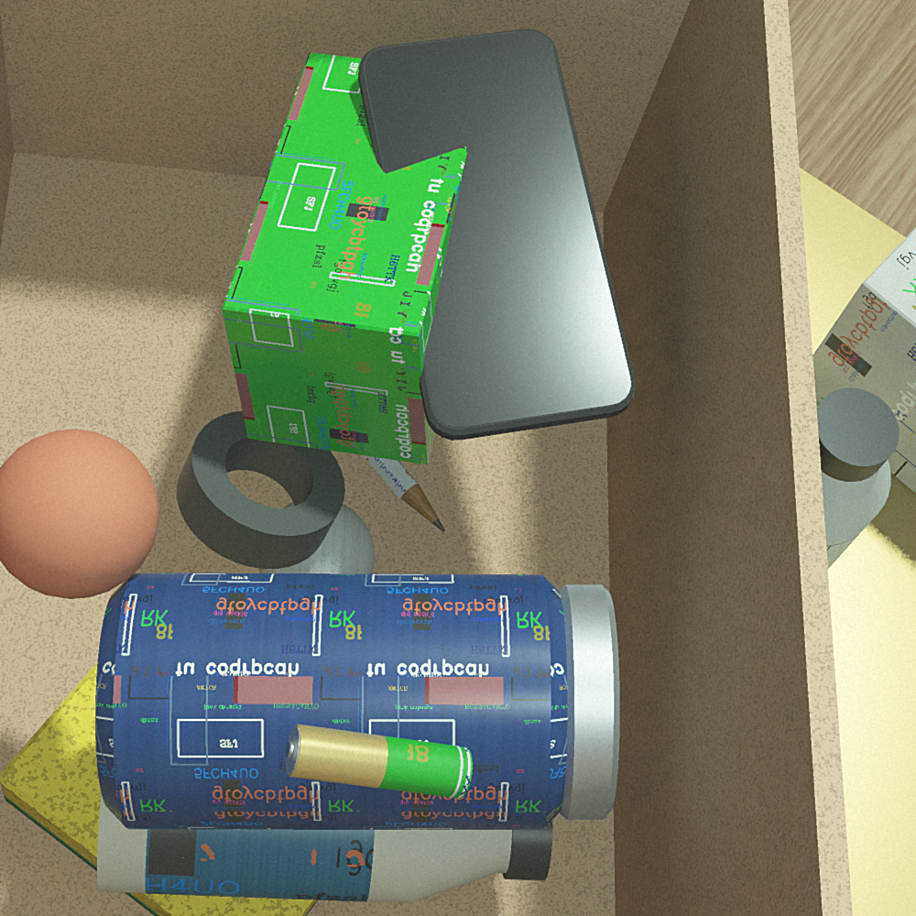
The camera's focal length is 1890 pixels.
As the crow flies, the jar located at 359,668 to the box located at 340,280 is 5.3 in.
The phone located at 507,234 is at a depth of 24.6 in.
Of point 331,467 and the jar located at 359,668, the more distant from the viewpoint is point 331,467.
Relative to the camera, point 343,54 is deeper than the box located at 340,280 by 4.0 in.
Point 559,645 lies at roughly 21.3 in from the camera.
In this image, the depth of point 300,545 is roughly 25.4 in.
